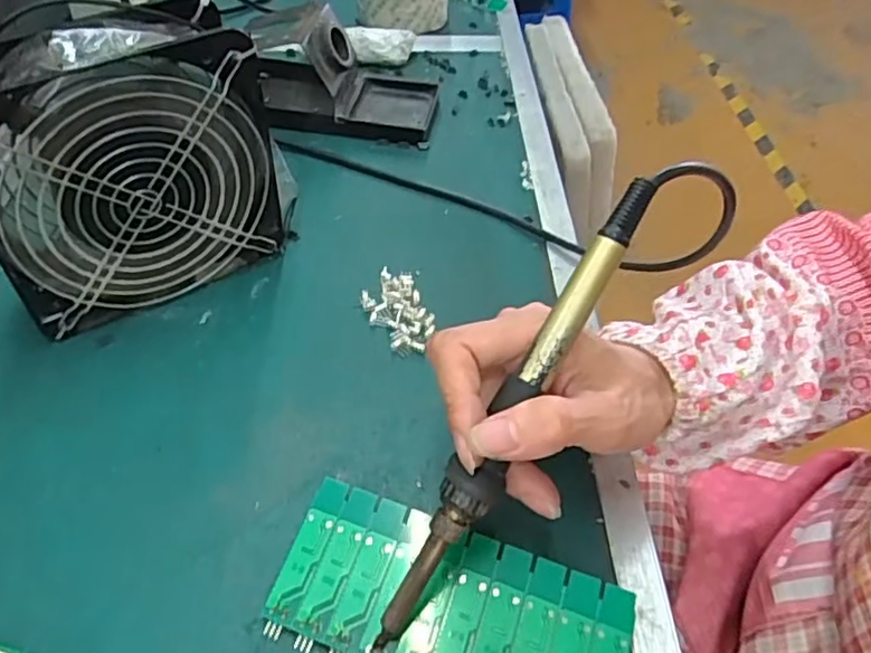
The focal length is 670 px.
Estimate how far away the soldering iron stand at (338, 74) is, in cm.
51.6
